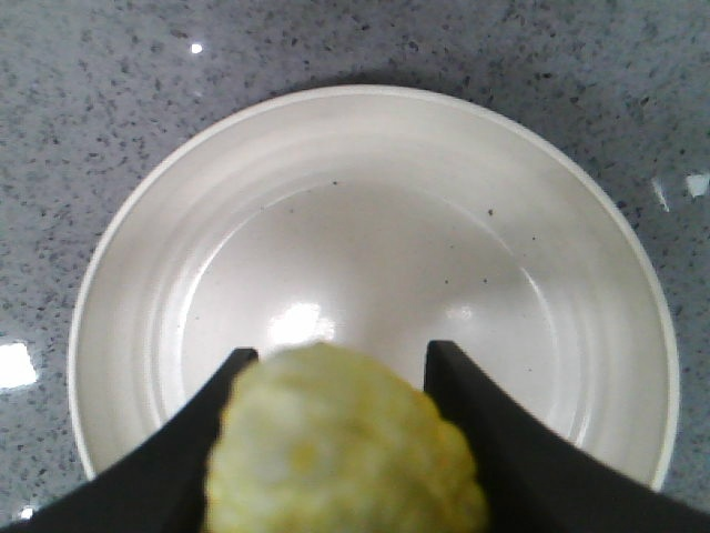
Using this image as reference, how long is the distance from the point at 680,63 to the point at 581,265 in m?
0.078

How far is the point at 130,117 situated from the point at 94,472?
0.410ft

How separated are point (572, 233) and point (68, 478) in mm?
213

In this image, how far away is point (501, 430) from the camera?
8.2 cm

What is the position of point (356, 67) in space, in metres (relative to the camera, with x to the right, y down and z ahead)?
(0.004, -0.061, 0.191)

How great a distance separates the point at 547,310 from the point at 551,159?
53 millimetres

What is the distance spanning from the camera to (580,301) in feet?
0.597

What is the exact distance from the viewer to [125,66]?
20.0cm

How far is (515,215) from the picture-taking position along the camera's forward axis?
181 mm

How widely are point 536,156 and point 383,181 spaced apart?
48 millimetres

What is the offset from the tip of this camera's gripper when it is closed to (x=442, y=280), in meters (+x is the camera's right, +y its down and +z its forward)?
(0.033, -0.017, 0.072)

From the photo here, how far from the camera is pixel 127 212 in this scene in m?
0.179

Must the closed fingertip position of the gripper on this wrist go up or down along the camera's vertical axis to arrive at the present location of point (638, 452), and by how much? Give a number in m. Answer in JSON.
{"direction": "down", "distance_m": 0.038}

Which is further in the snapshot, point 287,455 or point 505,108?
point 505,108

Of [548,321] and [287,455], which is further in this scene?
[548,321]

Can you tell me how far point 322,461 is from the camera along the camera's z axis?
0.239 feet

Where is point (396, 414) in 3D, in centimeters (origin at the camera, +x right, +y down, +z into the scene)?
(0.7, 2.5, 8.1)

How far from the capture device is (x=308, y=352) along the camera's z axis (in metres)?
0.088

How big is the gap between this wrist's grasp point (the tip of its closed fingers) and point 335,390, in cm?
4.0

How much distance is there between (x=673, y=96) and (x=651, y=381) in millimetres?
95

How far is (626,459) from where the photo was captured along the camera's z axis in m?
0.181

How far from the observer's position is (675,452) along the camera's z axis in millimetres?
202

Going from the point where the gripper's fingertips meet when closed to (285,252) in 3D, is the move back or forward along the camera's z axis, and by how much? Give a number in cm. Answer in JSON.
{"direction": "forward", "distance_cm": 7.2}

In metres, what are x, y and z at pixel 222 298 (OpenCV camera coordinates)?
(-0.044, 0.020, 0.195)

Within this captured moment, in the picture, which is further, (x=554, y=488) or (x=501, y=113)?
(x=501, y=113)
